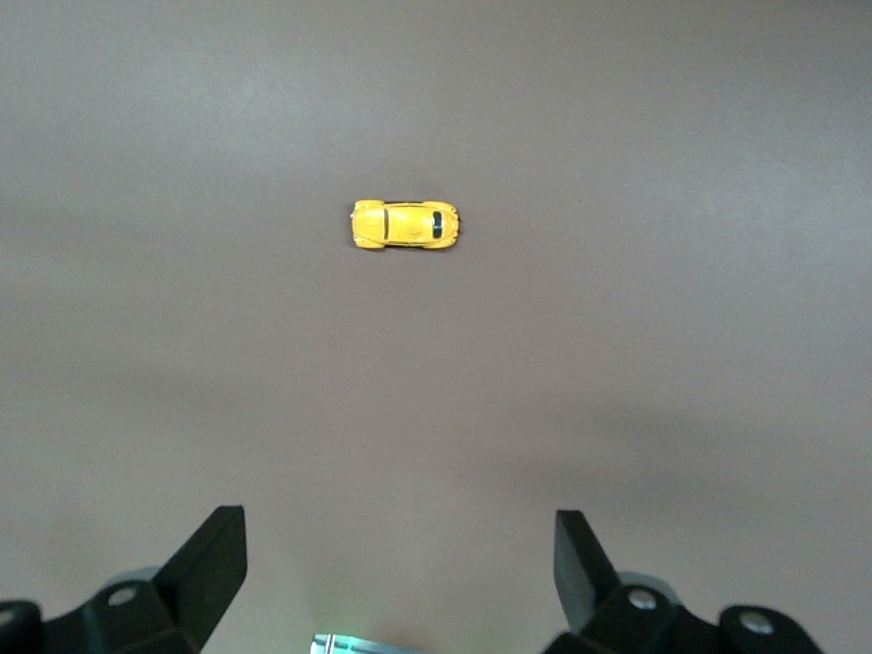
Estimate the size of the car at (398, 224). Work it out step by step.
Actual span ~ 10.7 cm
Opposite edges: (352, 224), (459, 224)
Apparent span = 459 - 352 = 107 px
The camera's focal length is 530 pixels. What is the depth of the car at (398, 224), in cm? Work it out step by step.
Depth = focal length * actual span / apparent span = 530 * 10.7 / 107 = 53.0 cm
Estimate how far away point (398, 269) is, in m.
0.556
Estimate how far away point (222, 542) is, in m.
0.135
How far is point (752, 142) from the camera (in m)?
0.516
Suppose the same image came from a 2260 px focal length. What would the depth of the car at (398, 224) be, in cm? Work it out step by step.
Depth = focal length * actual span / apparent span = 2260 * 10.7 / 107 = 226.0 cm
